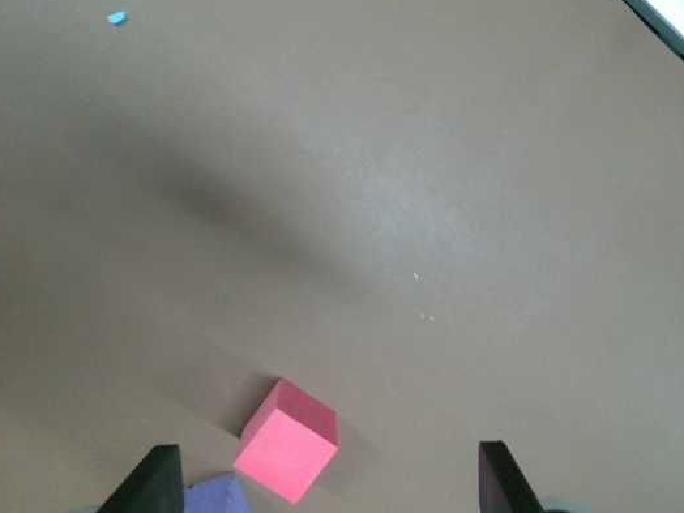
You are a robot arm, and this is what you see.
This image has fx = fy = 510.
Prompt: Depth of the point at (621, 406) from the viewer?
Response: About 18.1 in.

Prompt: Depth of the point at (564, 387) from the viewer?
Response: About 17.8 in.

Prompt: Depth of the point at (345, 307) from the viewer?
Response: About 16.9 in.

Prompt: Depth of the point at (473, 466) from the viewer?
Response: About 18.1 in.

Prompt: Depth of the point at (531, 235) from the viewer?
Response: About 16.8 in.

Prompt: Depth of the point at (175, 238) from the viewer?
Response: About 16.3 in.

